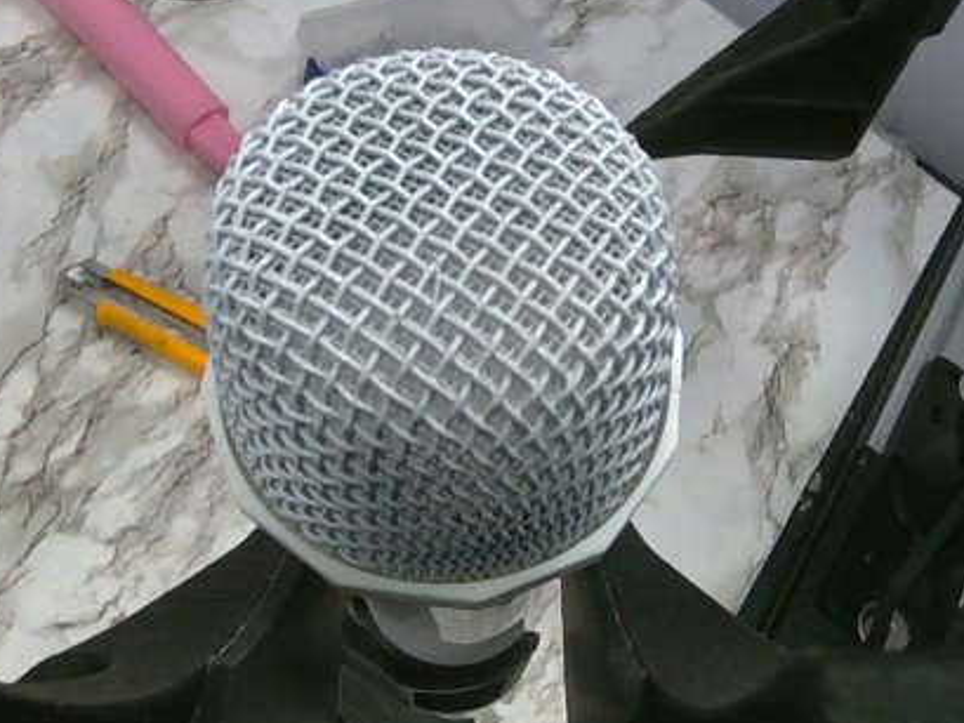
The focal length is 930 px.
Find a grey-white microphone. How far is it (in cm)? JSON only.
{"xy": [441, 380], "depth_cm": 7.8}
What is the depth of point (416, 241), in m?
0.079
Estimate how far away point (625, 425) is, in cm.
8.6
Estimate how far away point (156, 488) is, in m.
0.415
